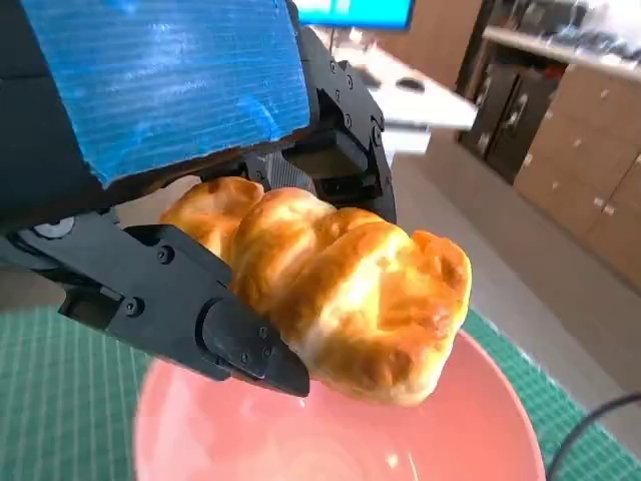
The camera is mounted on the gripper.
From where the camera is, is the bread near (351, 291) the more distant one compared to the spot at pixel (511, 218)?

no

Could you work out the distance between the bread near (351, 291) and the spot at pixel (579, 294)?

1.97 m

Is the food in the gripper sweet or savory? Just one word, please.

Unknown

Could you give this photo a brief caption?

Robot gripper holding bread over a pink bowl

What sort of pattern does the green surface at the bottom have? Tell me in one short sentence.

It has a grid of thin, light lines.

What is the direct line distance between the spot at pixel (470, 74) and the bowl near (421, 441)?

3.26 m

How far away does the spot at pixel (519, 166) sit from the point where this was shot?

2.51 m

